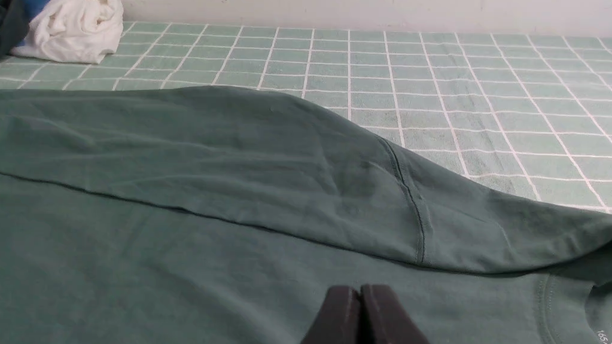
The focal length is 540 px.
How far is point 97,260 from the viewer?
13.86 inches

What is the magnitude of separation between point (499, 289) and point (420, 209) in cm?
8.6

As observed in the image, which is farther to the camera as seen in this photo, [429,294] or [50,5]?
[50,5]

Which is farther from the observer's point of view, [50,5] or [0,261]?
[50,5]

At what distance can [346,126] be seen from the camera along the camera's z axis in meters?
0.460

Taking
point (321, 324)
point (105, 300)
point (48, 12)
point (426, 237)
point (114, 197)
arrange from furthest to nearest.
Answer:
1. point (48, 12)
2. point (114, 197)
3. point (426, 237)
4. point (105, 300)
5. point (321, 324)

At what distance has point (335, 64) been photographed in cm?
64.1

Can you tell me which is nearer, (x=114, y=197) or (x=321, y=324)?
(x=321, y=324)

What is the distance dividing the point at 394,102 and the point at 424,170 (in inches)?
5.92

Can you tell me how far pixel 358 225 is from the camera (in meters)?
0.378

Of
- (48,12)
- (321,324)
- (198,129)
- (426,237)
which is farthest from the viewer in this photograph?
(48,12)

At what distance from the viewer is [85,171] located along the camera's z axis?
1.428 ft

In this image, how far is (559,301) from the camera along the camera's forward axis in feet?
1.038

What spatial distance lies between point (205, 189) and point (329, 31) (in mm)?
405

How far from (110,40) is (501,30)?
50.8 centimetres

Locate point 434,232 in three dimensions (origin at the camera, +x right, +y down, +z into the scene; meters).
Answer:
(0.089, 0.042, 0.369)

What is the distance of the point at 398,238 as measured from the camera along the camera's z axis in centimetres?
36.6

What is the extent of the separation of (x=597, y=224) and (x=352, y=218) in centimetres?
15.9

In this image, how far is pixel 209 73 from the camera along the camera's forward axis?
61.5 centimetres

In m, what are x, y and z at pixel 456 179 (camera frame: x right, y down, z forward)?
(0.118, 0.006, 0.418)

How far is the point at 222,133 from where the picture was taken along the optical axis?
48.3cm

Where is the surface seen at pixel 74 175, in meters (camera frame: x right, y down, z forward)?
(-0.177, 0.003, 0.431)

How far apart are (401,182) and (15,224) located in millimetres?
272
